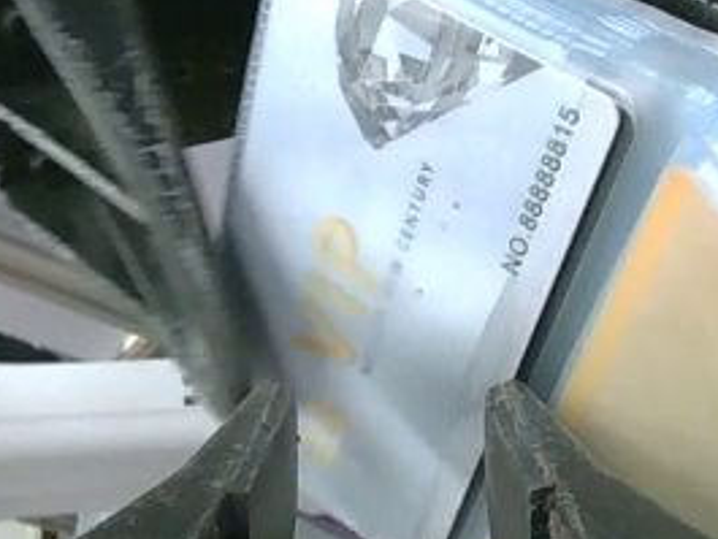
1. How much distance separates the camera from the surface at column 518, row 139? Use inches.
The surface at column 518, row 139 sits about 5.2 in away.
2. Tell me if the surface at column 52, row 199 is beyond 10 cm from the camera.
Yes
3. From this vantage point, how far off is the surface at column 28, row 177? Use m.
About 0.205 m from the camera.
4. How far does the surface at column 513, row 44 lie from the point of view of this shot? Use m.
Maybe 0.129 m.
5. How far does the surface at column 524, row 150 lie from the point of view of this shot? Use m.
The surface at column 524, row 150 sits about 0.132 m away.
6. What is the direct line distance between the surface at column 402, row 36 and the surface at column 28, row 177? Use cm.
About 9.4 cm, straight-line.
